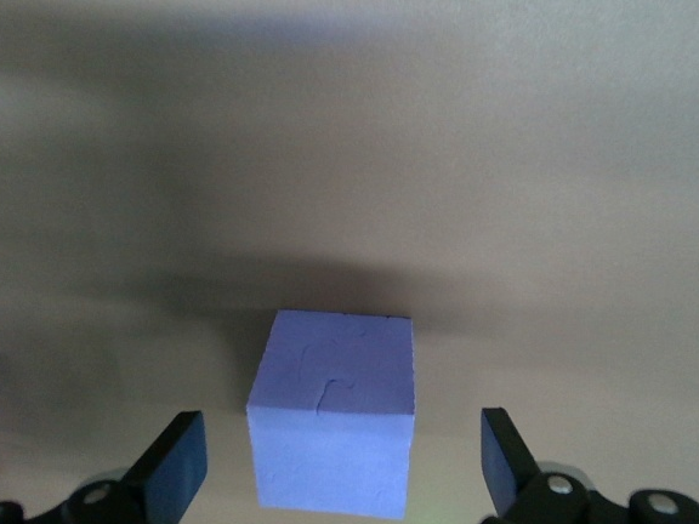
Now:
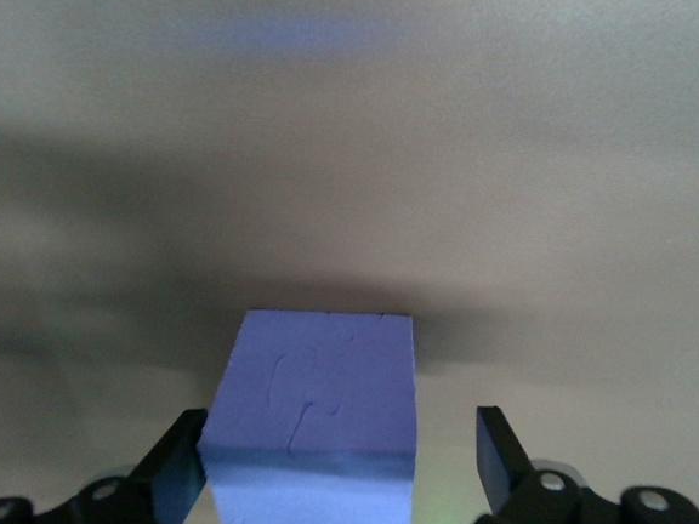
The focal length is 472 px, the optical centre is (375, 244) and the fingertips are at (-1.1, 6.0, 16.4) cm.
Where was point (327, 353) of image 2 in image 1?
[344, 344]
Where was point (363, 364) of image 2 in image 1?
[374, 349]
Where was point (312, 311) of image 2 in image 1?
[331, 312]
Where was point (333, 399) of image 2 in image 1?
[350, 377]
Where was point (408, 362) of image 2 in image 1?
[409, 352]
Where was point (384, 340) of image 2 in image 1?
[390, 336]
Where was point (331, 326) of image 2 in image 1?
[347, 324]
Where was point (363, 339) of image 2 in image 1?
[373, 334]
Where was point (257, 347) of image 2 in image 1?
[288, 338]
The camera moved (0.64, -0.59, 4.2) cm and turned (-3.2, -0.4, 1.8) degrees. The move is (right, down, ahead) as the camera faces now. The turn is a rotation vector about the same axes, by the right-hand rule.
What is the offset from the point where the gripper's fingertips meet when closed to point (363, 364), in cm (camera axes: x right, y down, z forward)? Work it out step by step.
Same point in image 1: (374, 349)
Lens distortion: small
Without the rotation = (374, 349) rotated by (3.2, 0.4, -1.8) degrees = (380, 322)
Parallax in y = 322 - 364 = -42 px
Pixels from centre = 322 - 244 = 78 px
Depth = (focal length * move down - pixels from centre * move ahead) / parallax = (472 * (-0.59) - 78 * 4.2) / (-42) = (-278.48 - 327.6) / (-42) = -606.08 / (-42) = 14.4 cm
Right of the camera = (x - centre x) * depth / focal length = (363 - 375) * 14.4 / 472 = -0.4 cm
Down from the camera = (y - centre y) * depth / focal length = (364 - 244) * 14.4 / 472 = 3.7 cm
Offset = (right, down, depth) - fingertips = (-0.4, 3.7, 14.4) - (-1.1, 6.0, 16.4) = (0.7, -2.3, -2.0) cm
If I closed now, would that point be between the fingertips? no
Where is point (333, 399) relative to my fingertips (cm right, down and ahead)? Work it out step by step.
Same point in image 1: (350, 377)
Lens distortion: small
Without the rotation = (350, 377) rotated by (3.2, 0.4, -1.8) degrees = (357, 350)
Parallax in y = 350 - 399 = -49 px
Pixels from centre = 350 - 244 = 106 px
Depth = (focal length * move down - pixels from centre * move ahead) / parallax = (472 * (-0.59) - 106 * 4.2) / (-49) = (-278.48 - 445.2) / (-49) = -723.68 / (-49) = 14.8 cm
Right of the camera = (x - centre x) * depth / focal length = (333 - 375) * 14.8 / 472 = -1.3 cm
Down from the camera = (y - centre y) * depth / focal length = (399 - 244) * 14.8 / 472 = 4.9 cm
Offset = (right, down, depth) - fingertips = (-1.3, 4.9, 14.8) - (-1.1, 6.0, 16.4) = (-0.2, -1.1, -1.6) cm
If I closed now, would that point be between the fingertips? maybe
